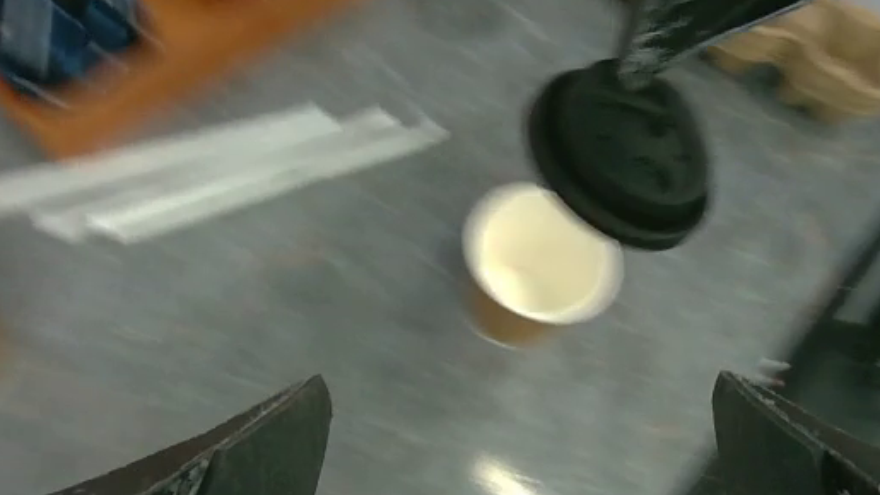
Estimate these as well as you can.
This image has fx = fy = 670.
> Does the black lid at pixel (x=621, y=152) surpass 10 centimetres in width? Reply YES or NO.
NO.
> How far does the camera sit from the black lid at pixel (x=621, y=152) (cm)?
25
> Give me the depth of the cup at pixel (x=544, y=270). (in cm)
43
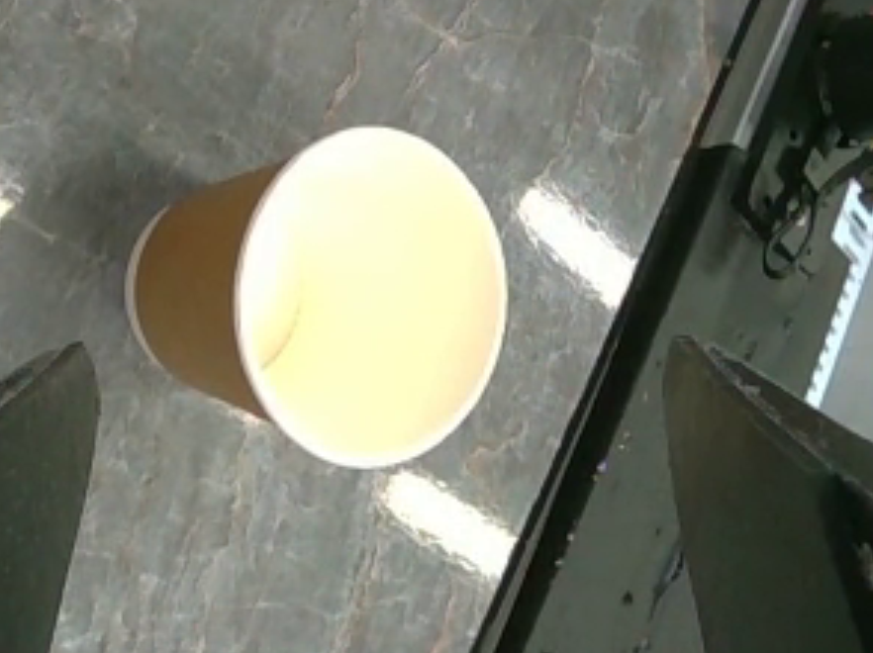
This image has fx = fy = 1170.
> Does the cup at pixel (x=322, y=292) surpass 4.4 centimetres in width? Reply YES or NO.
YES.
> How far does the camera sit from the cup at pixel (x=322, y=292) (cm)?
38
